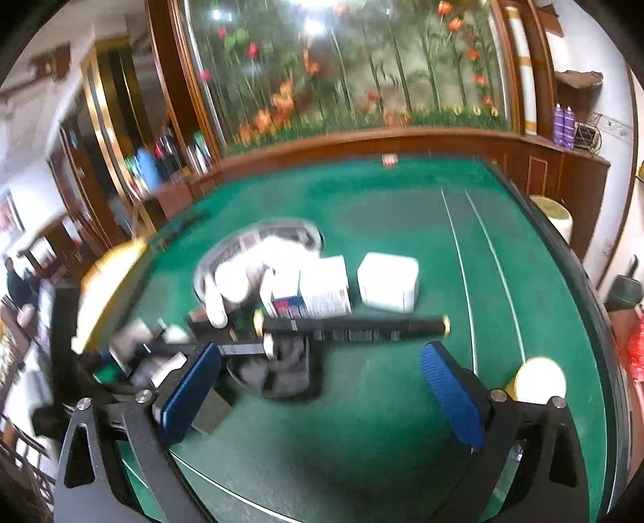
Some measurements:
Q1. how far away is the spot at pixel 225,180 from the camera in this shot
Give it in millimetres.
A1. 1469 millimetres

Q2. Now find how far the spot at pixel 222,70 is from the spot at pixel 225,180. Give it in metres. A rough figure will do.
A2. 0.76 metres

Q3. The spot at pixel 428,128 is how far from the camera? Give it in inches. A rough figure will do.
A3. 39 inches

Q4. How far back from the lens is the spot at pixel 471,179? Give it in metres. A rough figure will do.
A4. 0.40 metres

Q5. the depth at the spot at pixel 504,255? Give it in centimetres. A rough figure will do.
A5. 22 centimetres

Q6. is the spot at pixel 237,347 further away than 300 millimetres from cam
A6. no

